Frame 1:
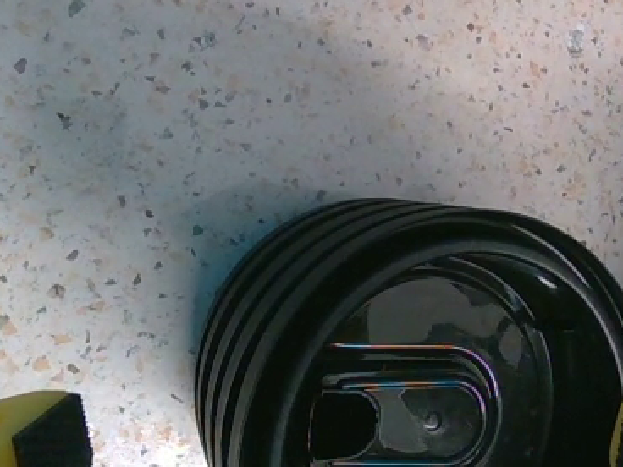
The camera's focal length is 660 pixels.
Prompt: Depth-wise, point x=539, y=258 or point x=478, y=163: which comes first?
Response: Point x=539, y=258.

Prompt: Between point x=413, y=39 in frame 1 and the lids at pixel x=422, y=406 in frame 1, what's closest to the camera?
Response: The lids at pixel x=422, y=406 in frame 1.

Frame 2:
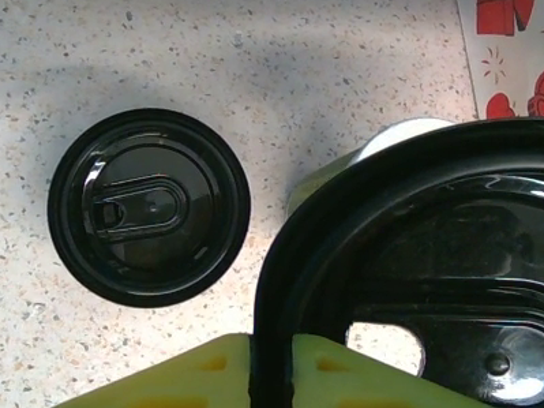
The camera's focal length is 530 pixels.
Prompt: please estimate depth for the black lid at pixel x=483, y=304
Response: 105 mm.

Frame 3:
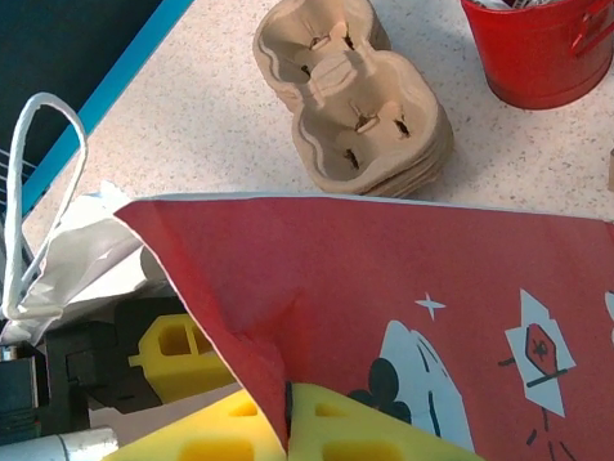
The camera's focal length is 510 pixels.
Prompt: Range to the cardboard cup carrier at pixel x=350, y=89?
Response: 395 mm.

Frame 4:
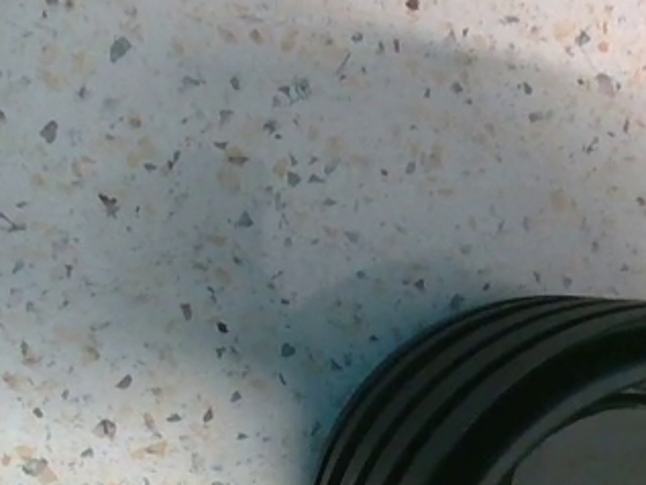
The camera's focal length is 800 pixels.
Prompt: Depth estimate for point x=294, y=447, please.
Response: 153 mm.

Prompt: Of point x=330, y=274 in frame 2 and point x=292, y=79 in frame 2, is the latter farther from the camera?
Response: Yes.

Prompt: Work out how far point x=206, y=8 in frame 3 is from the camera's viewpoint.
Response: 649 mm.

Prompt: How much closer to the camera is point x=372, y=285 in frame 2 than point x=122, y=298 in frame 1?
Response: 65 mm.

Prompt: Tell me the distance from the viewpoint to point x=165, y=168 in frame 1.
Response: 167 mm.

